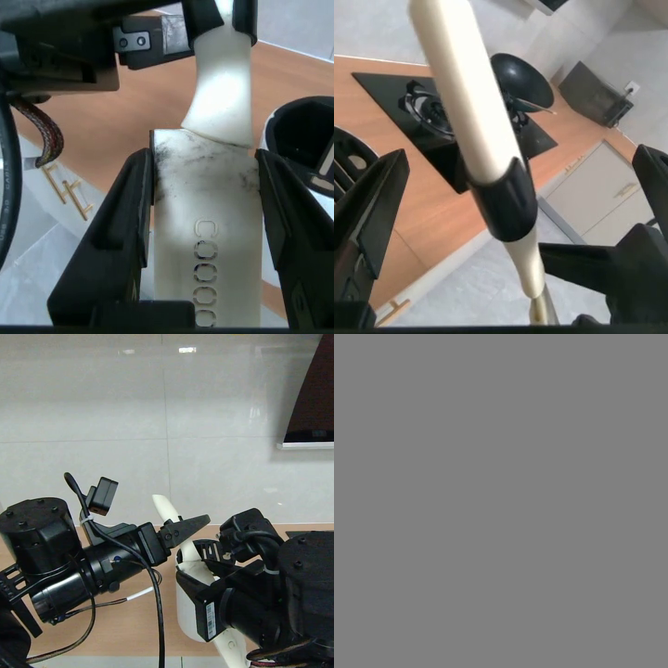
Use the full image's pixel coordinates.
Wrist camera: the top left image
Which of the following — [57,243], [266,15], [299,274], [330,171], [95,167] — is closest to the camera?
[299,274]

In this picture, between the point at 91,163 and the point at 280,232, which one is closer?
the point at 280,232

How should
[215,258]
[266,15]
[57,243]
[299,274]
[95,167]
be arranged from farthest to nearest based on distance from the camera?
[57,243]
[266,15]
[95,167]
[215,258]
[299,274]

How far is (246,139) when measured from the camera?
12.5 centimetres

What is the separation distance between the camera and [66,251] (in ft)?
4.466

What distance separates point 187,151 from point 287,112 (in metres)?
0.233

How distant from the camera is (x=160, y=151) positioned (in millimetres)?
126

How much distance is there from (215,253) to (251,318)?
3.0 centimetres

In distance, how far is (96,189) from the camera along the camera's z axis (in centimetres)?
54.0

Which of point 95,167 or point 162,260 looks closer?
point 162,260

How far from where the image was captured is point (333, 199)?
0.242 meters

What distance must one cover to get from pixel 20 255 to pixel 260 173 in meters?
1.493

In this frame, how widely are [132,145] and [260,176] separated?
1.603ft

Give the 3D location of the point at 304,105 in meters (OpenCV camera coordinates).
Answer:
(0.149, -0.067, 0.319)

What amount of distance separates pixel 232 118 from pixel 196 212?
0.042 meters

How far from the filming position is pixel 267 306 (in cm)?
37.9

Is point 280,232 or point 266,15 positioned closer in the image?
point 280,232

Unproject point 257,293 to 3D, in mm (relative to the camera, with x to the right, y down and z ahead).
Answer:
(36, 51, 119)

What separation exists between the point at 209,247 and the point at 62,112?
25.69 inches

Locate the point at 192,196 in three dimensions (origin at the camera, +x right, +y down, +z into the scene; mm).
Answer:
(10, 12, 121)

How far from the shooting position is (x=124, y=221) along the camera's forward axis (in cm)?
9.3

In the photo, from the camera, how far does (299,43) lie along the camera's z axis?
74.4 centimetres

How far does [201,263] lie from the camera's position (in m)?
0.119
